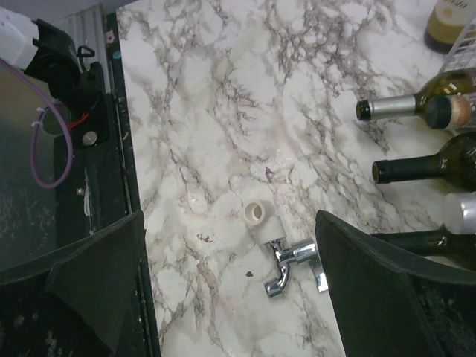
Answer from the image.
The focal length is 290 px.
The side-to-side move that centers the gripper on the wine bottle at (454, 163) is 254 mm to the right.
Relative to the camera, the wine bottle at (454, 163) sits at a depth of 334 mm.
